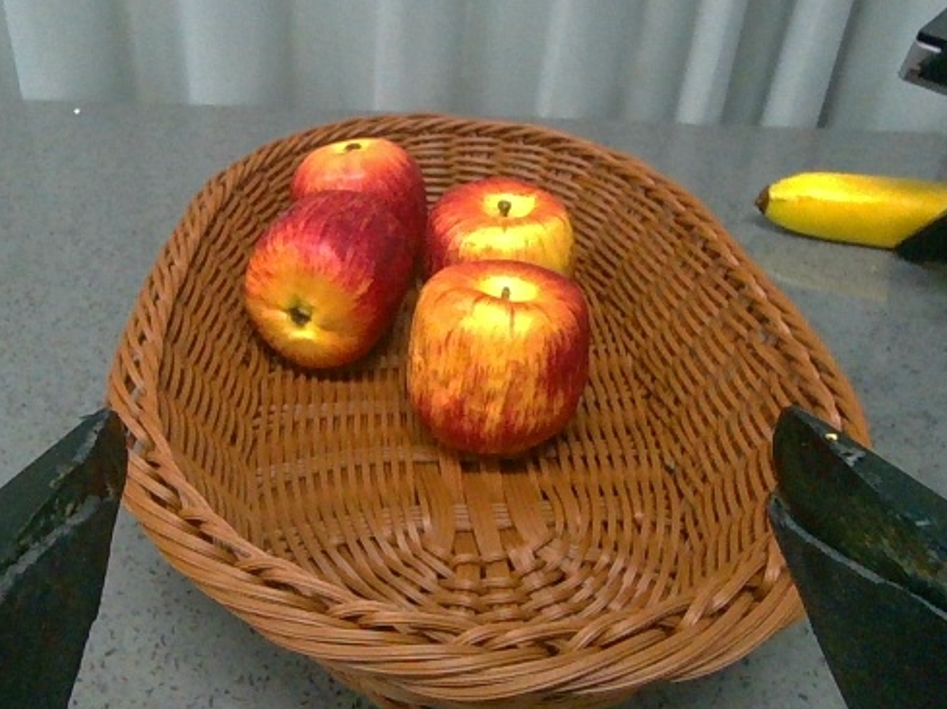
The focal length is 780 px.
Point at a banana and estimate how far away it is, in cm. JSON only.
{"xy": [822, 204], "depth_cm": 45.3}
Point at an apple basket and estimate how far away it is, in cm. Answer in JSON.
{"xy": [568, 576], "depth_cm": 24.3}
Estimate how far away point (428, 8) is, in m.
0.632
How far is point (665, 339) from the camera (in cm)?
32.7
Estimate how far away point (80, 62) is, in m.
0.673
